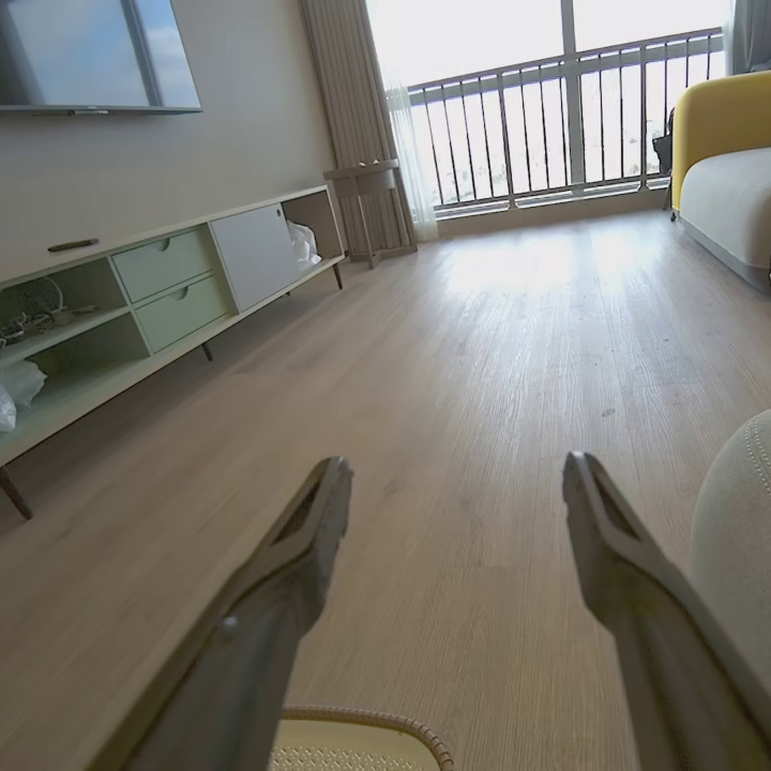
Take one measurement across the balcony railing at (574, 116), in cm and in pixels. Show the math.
Real size ≈ 77.0 cm
Endpoints: (563, 57), (589, 192)
Size in pixels = √((589 - 563)² + (192 - 57)²) = 137 px
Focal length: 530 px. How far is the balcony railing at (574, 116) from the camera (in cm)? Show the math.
Distance = focal length · real size / size in pixels = 530 · 77.0 / 137 = 297.9 cm
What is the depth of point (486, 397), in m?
1.27
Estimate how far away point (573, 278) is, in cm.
203.1
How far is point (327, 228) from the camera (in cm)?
245.9
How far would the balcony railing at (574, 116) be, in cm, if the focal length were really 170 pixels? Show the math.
Distance = focal length · real size / size in pixels = 170 · 77.0 / 137 = 95.5 cm
